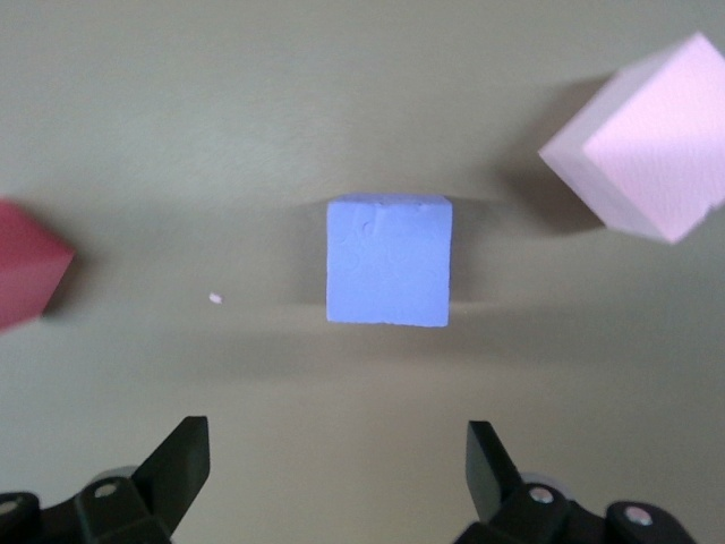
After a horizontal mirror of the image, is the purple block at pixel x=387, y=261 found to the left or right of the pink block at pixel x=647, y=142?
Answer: Right
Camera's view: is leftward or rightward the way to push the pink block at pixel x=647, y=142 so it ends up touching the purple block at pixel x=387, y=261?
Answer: Leftward
